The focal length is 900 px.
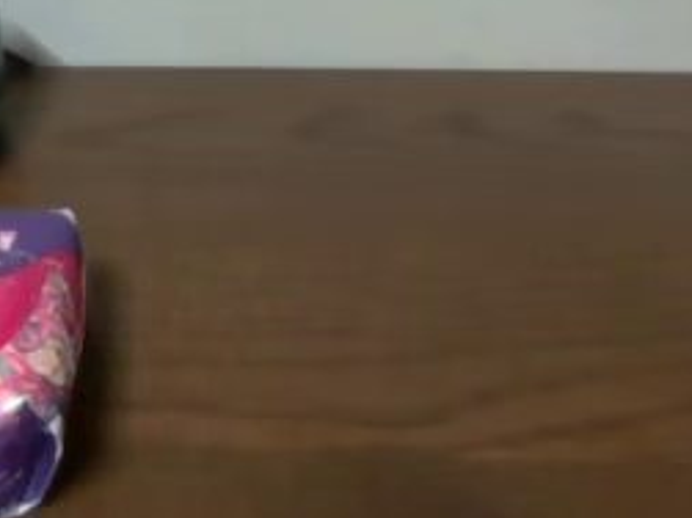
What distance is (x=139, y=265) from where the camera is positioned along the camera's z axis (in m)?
0.409

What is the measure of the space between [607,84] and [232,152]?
25.9 centimetres

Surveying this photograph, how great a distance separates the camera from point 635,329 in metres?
0.388

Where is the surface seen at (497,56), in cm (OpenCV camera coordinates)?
(10.0, -13.6, 60.4)

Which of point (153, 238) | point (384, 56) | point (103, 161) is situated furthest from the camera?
point (384, 56)

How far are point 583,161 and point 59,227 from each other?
0.975 feet

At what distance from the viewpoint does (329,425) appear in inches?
13.13

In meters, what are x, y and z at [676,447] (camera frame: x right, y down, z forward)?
(0.116, 0.066, 0.333)

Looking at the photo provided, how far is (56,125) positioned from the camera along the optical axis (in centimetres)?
52.1

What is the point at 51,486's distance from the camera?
30.1 cm

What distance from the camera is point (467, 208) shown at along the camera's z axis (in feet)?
1.516

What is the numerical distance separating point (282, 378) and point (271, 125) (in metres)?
0.217

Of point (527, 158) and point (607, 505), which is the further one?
point (527, 158)

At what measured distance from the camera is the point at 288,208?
1.493 ft

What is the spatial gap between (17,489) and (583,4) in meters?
0.465

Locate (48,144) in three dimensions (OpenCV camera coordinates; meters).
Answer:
(-0.173, -0.066, 0.501)

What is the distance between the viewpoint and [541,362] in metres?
0.367

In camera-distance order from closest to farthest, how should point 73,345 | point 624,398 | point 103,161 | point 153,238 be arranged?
point 73,345
point 624,398
point 153,238
point 103,161

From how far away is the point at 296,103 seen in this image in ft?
1.814

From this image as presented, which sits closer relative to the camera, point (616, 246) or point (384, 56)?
point (616, 246)

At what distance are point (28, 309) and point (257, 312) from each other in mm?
116

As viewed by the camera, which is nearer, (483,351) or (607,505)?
(607,505)

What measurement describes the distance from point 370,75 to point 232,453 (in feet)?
1.108
